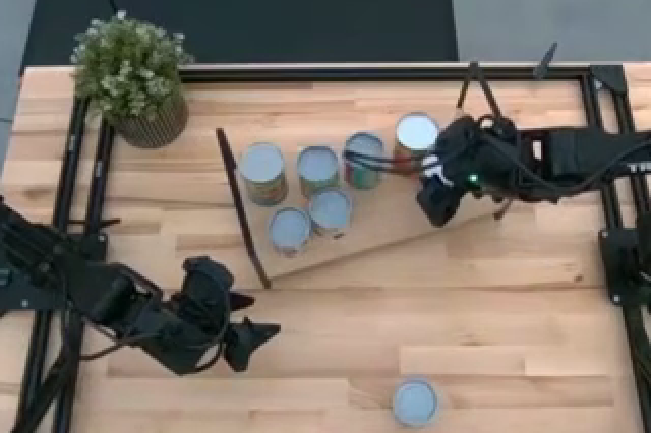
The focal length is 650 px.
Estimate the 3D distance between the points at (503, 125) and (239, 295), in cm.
45.4
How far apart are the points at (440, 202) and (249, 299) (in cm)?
32.6
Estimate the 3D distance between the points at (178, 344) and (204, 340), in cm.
12.0
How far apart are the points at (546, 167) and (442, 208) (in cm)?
16.7
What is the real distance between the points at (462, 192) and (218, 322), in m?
0.37
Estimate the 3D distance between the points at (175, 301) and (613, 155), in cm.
56.7
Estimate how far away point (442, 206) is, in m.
0.86
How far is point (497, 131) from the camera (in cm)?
89.6
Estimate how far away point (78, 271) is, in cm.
75.3
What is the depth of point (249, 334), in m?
0.82
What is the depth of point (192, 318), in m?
0.84
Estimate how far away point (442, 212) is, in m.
0.86
